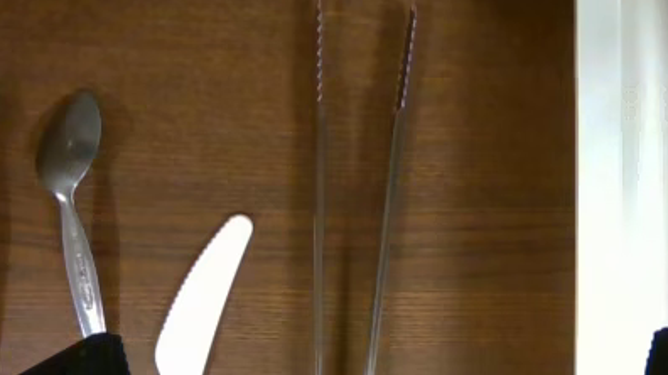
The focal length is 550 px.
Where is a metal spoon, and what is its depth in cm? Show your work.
Pixel: (64, 154)
Endpoints: (68, 104), (72, 300)
Apparent size = sqrt((72 - 68)**2 + (300 - 104)**2) = 196 px
Physical size ~ 8.4 cm
Distance = focal length * physical size / apparent size = 550 * 8.4 / 196 = 23.6 cm
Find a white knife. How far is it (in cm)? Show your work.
Pixel: (189, 328)
Endpoints: (162, 332), (209, 347)
Apparent size = sqrt((209 - 162)**2 + (347 - 332)**2) = 49 px
Physical size ~ 2.1 cm
Distance = focal length * physical size / apparent size = 550 * 2.1 / 49 = 23.6 cm
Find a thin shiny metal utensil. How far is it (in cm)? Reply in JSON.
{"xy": [410, 36], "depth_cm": 24.8}
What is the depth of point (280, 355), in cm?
24.1
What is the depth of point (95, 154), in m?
0.235
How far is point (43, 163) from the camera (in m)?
0.233
